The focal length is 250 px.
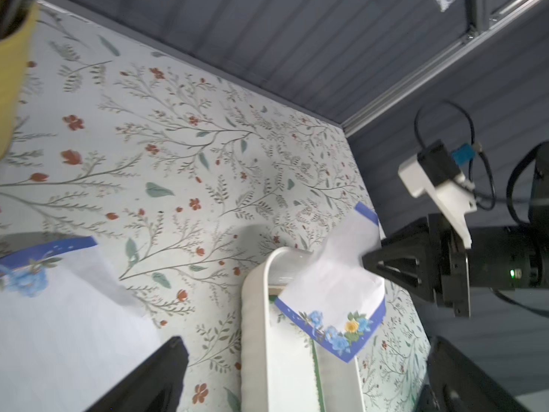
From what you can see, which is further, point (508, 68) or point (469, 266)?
point (508, 68)

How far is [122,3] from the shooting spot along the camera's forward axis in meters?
0.38

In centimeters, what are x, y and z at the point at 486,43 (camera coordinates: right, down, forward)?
(57.8, -41.5, 61.6)

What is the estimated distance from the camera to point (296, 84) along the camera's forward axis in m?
0.63

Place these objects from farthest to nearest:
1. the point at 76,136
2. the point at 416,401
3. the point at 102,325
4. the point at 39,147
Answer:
the point at 416,401 > the point at 76,136 > the point at 39,147 > the point at 102,325

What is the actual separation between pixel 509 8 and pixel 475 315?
775 mm

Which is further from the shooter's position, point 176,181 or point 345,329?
point 176,181

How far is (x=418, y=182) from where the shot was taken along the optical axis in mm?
202

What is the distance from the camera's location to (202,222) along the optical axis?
34.2 centimetres

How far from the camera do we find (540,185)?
0.17 m

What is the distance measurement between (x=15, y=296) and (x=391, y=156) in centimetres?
85.9

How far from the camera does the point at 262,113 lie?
1.751ft

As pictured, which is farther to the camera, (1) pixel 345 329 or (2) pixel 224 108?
(2) pixel 224 108

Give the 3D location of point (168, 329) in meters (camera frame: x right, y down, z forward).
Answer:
(-0.104, 0.117, 0.269)

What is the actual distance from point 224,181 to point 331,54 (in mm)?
398

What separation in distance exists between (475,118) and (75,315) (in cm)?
89.2

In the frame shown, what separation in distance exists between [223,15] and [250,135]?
7.12 inches

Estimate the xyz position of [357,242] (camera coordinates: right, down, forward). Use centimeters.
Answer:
(9.1, 3.7, 26.3)

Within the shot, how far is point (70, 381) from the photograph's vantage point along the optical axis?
213 millimetres

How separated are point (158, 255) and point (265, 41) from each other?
1.367 ft

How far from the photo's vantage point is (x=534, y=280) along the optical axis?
187 millimetres

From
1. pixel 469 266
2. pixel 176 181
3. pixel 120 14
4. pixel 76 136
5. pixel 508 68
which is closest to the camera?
pixel 469 266

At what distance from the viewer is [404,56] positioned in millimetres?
641
